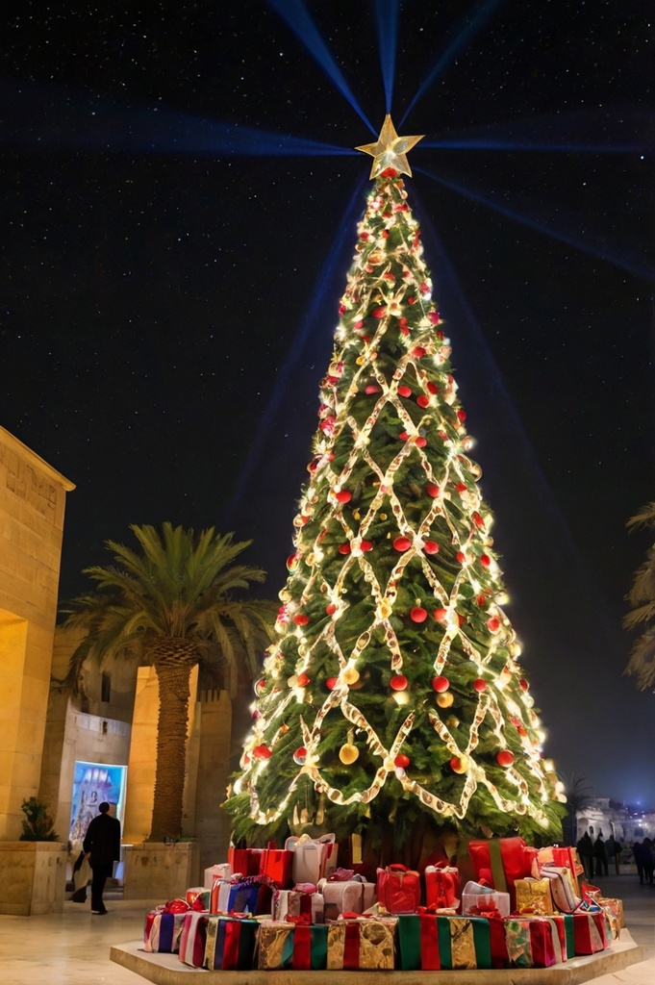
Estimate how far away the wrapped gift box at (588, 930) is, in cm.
631.6
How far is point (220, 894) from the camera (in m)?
6.605
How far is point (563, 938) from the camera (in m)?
6.141
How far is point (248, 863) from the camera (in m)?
6.961
